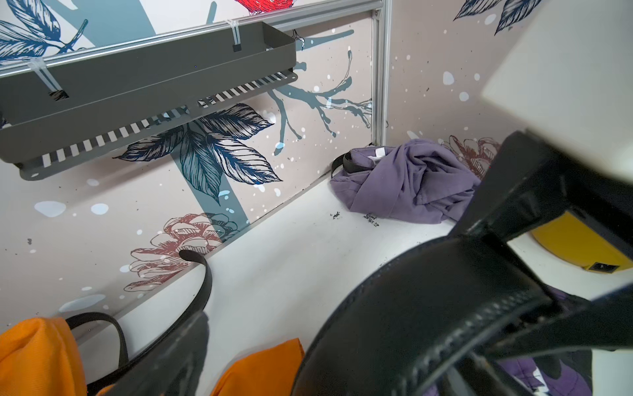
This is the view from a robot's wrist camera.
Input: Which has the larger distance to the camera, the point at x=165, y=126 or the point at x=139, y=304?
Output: point at x=139, y=304
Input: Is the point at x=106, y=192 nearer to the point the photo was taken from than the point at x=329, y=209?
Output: yes
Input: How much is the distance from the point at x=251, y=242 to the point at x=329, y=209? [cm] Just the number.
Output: 22.5
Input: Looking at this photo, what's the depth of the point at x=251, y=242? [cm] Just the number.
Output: 57.9
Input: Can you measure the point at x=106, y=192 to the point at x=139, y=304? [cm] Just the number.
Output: 24.8
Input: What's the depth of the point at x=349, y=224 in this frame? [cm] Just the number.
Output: 57.3
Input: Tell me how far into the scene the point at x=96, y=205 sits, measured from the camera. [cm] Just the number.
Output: 42.2
